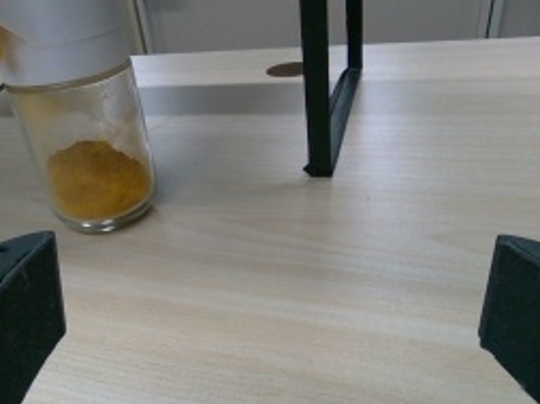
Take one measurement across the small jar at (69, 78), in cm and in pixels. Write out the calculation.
Physical size: about 7.5 cm
Endpoints: (12, 106), (130, 50)
Size in the image = sqrt((130 - 12)^2 + (106 - 50)^2) = 131 px
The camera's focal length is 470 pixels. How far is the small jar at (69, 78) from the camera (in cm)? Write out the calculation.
Distance = focal length * physical size / size in the image = 470 * 7.5 / 131 = 26.9 cm
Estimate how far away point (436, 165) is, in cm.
31.6
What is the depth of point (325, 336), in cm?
20.3
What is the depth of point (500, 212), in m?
0.264
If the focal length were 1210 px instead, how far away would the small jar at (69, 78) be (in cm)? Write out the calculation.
Distance = focal length * physical size / size in the image = 1210 * 7.5 / 131 = 69.3 cm
